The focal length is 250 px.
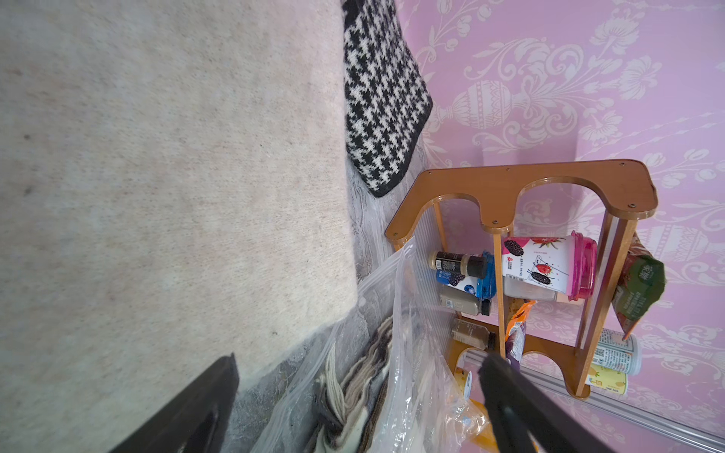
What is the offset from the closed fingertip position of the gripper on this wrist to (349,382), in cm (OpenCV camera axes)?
(-1.5, 15.6, 25.4)

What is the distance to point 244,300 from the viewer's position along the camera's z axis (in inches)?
6.40

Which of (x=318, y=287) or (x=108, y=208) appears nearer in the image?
(x=108, y=208)

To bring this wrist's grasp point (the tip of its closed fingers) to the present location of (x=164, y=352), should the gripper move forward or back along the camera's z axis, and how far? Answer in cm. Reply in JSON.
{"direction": "forward", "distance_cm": 3.1}

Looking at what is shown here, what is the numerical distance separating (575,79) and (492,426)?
48.1cm

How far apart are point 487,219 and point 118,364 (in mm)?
379

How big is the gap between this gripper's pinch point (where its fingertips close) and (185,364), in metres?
0.103

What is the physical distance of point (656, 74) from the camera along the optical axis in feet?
1.114

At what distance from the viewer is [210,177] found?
0.141 m

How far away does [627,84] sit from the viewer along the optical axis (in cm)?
35.7

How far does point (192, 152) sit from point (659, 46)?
0.539 m

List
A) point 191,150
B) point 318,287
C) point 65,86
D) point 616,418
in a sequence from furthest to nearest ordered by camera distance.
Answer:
point 616,418
point 318,287
point 191,150
point 65,86

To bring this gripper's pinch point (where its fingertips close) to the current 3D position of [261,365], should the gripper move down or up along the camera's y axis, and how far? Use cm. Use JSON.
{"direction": "down", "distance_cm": 4.1}

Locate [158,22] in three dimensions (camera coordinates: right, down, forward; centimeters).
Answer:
(-9.0, -8.4, 11.3)

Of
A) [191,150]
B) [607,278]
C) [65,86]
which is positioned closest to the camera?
[65,86]

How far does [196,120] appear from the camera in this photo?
0.430ft

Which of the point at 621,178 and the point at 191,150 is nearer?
the point at 191,150

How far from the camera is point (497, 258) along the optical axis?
1.209 feet

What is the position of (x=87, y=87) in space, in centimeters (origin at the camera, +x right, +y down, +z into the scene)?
(-10.6, -4.9, 9.9)

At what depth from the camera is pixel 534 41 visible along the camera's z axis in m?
0.375

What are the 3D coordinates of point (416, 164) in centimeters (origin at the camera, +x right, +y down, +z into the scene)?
(11.1, -10.6, 50.0)

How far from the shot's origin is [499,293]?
41.5 centimetres

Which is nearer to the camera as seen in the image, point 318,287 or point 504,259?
point 318,287

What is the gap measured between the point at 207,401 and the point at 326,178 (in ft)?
0.530

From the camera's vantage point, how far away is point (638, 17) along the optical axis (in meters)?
0.317

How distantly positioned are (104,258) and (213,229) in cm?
4.7

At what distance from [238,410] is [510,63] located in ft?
1.822
